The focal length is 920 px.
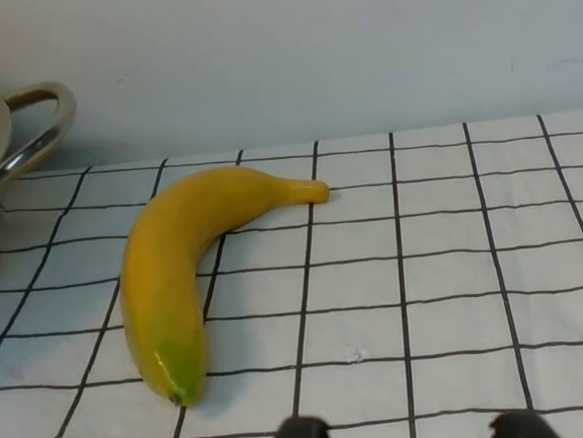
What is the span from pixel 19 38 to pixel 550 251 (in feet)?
1.099

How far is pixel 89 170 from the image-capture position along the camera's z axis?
23.30 inches

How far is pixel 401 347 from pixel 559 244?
10.8cm

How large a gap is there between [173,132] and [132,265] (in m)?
0.187

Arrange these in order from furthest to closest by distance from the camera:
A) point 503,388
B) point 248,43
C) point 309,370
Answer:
point 248,43 > point 309,370 > point 503,388

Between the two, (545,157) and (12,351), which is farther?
(545,157)

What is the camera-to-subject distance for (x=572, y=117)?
1.862 feet

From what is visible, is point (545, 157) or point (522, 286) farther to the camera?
point (545, 157)

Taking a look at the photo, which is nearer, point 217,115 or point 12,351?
point 12,351

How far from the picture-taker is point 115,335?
43.6cm

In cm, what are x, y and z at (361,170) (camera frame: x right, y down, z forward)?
(4.2, -2.9, 54.4)

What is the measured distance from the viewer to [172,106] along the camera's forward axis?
1.927 ft

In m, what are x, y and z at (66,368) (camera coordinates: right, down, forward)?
(-0.100, 0.067, 0.419)

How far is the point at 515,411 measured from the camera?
1.157 ft

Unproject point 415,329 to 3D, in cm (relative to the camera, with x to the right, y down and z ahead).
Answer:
(5.5, 4.9, 40.7)

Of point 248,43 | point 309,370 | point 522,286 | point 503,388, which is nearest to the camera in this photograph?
point 503,388

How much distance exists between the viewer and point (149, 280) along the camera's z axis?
41.2 cm

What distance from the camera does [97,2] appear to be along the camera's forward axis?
55.0cm

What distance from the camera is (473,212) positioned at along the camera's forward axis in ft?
1.596

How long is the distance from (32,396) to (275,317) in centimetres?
11.0

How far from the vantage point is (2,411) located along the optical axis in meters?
0.400

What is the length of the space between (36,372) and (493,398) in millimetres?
202

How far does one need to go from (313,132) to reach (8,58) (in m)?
0.188
